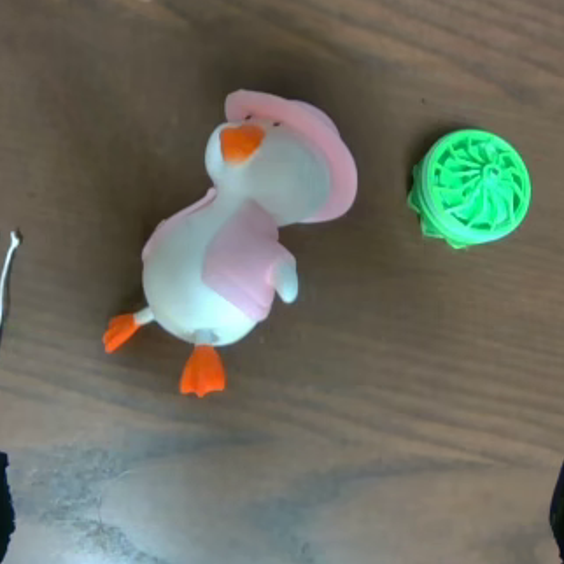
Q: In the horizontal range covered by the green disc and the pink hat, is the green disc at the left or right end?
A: Right.
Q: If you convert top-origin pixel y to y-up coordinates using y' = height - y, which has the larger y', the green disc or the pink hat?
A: The pink hat.
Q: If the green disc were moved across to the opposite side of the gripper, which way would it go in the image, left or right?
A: Left.
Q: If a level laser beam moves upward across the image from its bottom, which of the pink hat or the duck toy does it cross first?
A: The duck toy.
